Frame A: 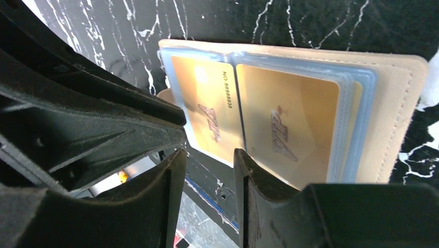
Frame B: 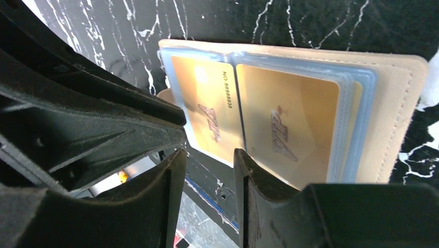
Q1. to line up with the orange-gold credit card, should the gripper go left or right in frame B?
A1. right

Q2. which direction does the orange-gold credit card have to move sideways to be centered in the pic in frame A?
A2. left

